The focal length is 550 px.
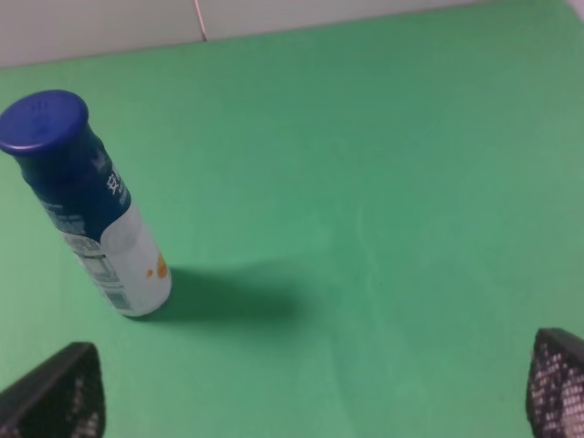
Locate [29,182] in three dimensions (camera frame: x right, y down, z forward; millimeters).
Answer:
(-139, -22, 296)

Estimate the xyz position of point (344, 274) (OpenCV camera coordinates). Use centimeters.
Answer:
(4.2, 3.9, 42.1)

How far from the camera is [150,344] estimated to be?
0.401 metres

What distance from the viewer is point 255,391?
1.204 ft

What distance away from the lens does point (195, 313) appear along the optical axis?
0.414 m

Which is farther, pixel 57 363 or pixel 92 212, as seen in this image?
pixel 92 212

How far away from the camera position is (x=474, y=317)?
38.4 centimetres

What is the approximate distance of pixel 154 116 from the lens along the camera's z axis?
57.8 centimetres

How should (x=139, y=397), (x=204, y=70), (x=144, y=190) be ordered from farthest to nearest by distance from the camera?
(x=204, y=70) → (x=144, y=190) → (x=139, y=397)

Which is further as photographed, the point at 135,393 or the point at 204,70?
the point at 204,70

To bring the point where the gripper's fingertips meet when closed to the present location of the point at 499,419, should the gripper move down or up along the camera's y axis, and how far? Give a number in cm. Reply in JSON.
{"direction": "down", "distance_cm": 8.8}

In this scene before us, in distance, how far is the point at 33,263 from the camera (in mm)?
466

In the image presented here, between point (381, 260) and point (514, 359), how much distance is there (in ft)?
0.379

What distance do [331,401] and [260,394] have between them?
47 millimetres

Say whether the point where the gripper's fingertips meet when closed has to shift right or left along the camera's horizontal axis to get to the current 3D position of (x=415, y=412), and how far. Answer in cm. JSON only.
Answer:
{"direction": "right", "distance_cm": 7.4}

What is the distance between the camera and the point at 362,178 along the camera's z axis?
0.486 m

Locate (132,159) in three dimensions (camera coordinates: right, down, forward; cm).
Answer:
(-15.3, -6.3, 53.8)

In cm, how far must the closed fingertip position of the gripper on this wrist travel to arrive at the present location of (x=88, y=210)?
23.5

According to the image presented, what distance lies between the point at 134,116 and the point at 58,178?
1.012 ft

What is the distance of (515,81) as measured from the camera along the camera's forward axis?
54.8cm

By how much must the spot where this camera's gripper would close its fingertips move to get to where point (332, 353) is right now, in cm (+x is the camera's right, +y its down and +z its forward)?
(2.5, 5.9, 25.8)

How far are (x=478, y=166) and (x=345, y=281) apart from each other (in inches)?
6.51

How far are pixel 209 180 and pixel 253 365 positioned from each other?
7.63 inches

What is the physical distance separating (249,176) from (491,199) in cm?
21.0

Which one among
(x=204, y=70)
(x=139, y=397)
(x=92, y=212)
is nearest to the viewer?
(x=92, y=212)

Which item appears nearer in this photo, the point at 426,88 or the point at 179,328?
the point at 179,328

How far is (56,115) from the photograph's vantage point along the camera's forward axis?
11.25 inches
